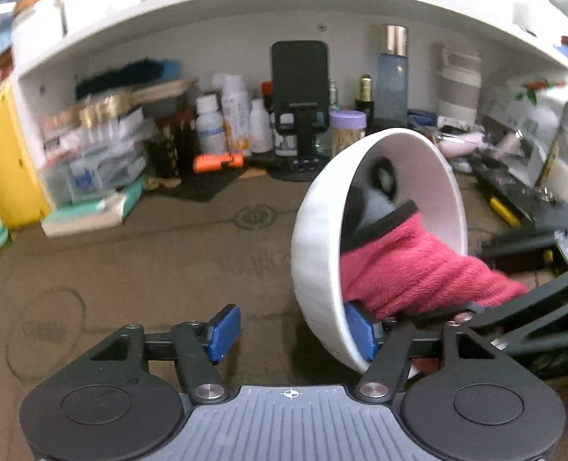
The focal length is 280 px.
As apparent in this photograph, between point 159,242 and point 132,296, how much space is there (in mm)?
67

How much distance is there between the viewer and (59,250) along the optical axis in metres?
0.25

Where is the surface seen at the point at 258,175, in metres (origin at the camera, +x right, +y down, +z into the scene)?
(-0.033, -0.071, 0.352)

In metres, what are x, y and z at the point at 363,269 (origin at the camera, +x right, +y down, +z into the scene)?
(0.039, 0.019, 0.133)

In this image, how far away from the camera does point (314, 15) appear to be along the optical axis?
0.34 m

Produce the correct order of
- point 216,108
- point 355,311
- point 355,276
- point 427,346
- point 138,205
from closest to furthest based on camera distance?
point 427,346 → point 355,311 → point 355,276 → point 138,205 → point 216,108

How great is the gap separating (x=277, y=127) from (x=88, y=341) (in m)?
0.30

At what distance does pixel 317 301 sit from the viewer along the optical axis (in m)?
0.10

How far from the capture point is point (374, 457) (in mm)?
34

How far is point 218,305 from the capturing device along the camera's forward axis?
0.19m

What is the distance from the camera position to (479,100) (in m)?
0.39

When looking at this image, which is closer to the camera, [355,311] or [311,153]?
[355,311]

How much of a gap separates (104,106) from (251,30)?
25.1cm

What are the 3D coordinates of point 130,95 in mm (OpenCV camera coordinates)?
(-202, -180, 295)

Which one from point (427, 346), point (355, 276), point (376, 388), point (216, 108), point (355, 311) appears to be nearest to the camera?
point (376, 388)

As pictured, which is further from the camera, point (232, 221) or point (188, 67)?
point (188, 67)

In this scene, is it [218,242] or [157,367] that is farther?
[218,242]

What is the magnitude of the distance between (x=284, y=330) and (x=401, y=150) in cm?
13.1

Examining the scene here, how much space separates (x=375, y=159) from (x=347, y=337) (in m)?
0.10

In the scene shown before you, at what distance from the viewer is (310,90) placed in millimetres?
298

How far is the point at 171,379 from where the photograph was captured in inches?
5.70

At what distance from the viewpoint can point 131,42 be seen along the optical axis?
1.081ft

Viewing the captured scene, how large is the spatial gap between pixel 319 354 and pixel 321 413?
0.12 meters
